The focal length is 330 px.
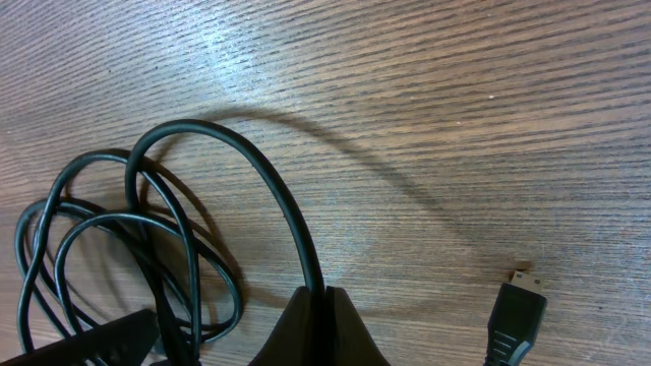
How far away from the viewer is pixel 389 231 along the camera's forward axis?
143mm

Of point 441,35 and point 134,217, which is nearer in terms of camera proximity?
point 441,35

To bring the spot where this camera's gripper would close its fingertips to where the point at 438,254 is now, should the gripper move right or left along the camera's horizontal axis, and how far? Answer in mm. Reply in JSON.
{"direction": "right", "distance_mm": 50}

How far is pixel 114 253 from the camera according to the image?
0.220m

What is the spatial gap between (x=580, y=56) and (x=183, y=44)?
0.144 m

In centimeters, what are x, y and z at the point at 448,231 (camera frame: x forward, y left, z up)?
(13.4, -5.1, -2.0)

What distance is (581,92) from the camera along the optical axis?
0.101 meters

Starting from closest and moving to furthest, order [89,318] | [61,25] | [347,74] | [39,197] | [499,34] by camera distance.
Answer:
1. [499,34]
2. [347,74]
3. [61,25]
4. [39,197]
5. [89,318]

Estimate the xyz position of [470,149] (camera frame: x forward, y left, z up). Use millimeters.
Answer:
(118, -53, 12)

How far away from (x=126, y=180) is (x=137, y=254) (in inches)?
2.00

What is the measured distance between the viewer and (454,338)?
0.155 meters

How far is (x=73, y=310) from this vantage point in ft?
0.813

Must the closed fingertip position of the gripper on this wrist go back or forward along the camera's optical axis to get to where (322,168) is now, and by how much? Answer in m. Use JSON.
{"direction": "forward", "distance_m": 0.047}

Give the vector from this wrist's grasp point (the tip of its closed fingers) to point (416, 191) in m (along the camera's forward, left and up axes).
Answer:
(0.037, -0.038, 0.031)

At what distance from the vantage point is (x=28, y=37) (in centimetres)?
16.7

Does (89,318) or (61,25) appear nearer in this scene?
(61,25)

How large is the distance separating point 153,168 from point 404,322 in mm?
151

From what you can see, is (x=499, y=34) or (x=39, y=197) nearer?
(x=499, y=34)

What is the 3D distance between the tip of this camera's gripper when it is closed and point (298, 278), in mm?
80

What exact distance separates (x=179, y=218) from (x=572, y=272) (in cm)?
17.7

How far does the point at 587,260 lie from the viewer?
0.395 feet

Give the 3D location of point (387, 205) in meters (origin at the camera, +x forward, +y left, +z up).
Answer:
(0.139, -0.027, -0.010)

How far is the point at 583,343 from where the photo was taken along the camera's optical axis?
0.440 feet

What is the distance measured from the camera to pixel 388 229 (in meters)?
0.143

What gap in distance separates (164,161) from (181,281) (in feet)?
0.266

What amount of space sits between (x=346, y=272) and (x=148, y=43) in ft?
0.457

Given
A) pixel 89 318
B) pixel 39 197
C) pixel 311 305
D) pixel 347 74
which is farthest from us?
pixel 89 318
